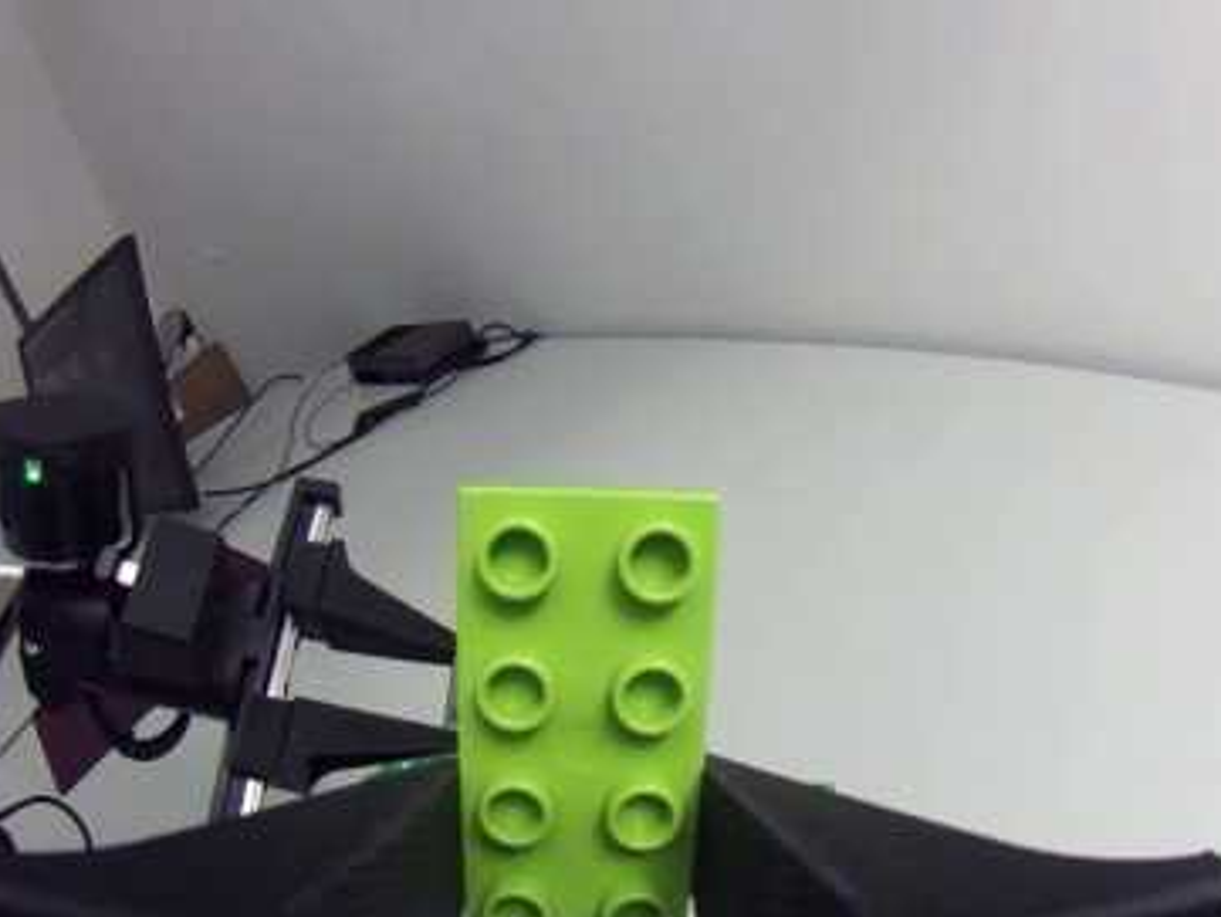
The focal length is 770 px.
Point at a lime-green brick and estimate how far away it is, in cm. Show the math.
Pixel: (586, 573)
Endpoints: (460, 709), (703, 721)
Size in pixels = sqrt((703 - 460)^2 + (721 - 709)^2) = 243 px
Physical size: about 3.1 cm
Depth = focal length * physical size / size in pixels = 770 * 3.1 / 243 = 9.8 cm
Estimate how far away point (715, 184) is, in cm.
75.5
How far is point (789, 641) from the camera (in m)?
0.478
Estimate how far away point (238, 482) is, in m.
1.121
